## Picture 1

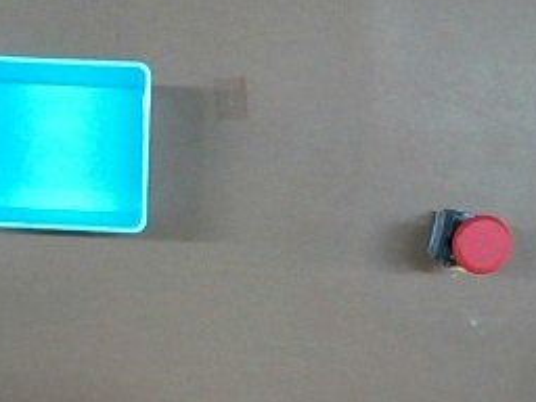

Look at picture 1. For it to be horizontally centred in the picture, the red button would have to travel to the left.
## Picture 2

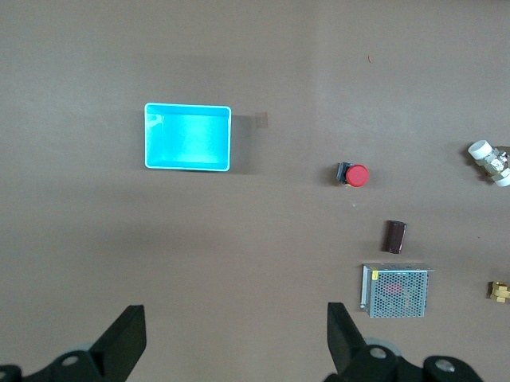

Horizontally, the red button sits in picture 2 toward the right.
